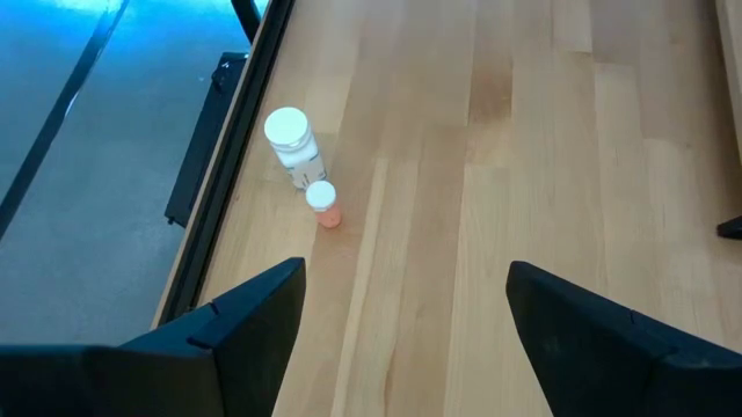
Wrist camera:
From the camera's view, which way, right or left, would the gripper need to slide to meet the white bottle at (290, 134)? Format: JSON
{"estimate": "left"}

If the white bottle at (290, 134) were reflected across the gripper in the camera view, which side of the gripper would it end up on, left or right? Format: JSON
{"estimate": "right"}

